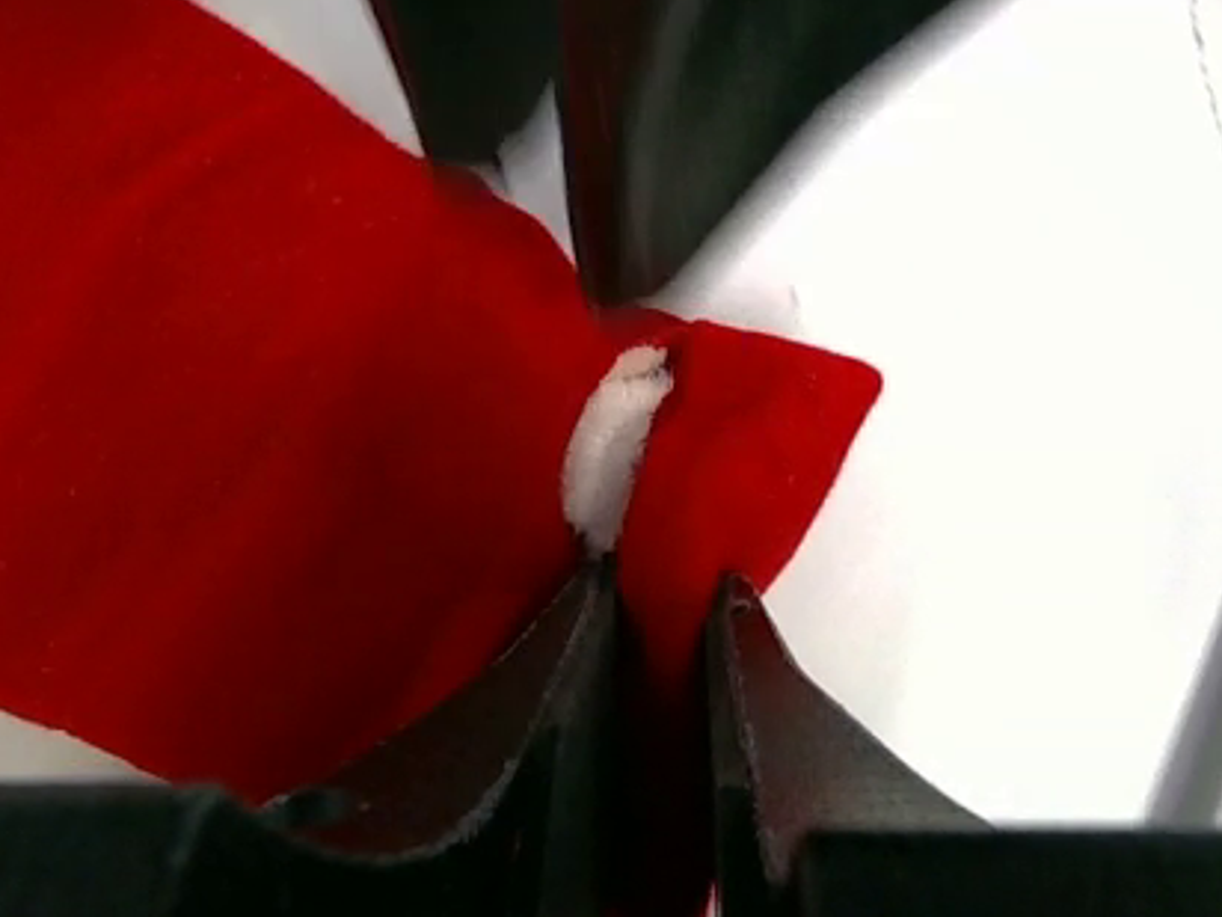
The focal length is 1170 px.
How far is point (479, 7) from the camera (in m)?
0.115
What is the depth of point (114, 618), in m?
0.122
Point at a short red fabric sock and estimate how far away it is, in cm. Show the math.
Position in the image: (173, 393)
Endpoints: (15, 714), (362, 126)
Size in the image = sqrt((362 - 15)^2 + (714 - 126)^2) = 683 px
Actual size: about 7.7 cm
Depth = focal length * actual size / size in the image = 1170 * 7.7 / 683 = 13.2 cm
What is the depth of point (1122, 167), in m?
0.235
